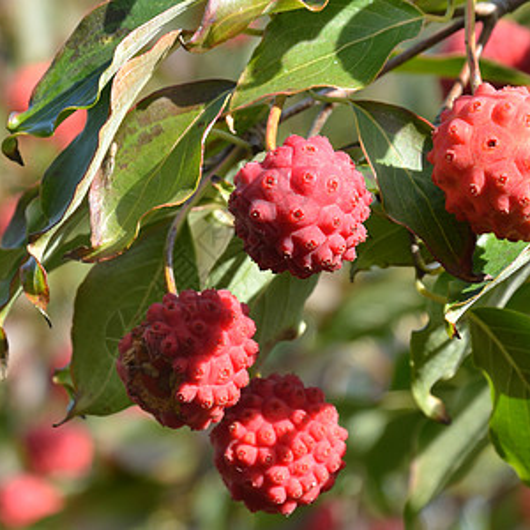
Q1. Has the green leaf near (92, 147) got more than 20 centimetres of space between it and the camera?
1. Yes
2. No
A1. 1.

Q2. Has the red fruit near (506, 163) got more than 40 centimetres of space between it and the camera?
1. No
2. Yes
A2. 1.

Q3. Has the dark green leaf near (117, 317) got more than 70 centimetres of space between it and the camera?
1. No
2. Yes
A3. 1.

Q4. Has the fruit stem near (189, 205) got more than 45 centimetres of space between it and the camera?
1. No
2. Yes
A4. 1.

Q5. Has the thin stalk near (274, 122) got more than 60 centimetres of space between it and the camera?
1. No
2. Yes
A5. 1.

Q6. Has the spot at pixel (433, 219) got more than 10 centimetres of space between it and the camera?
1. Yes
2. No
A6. 1.

